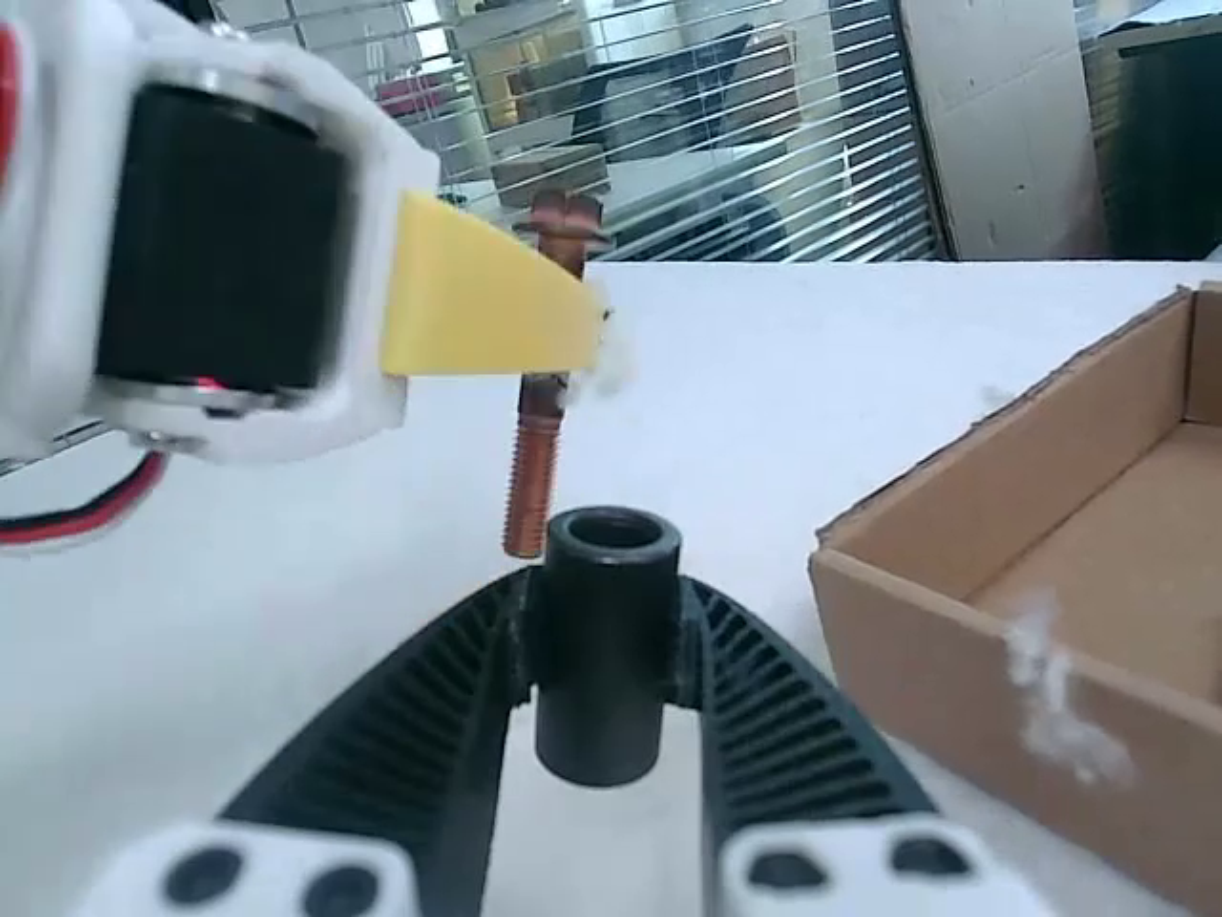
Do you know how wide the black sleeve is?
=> Roughly 2.1 centimetres.
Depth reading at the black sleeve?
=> Roughly 11.6 centimetres.
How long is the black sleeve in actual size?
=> Roughly 3.9 centimetres.
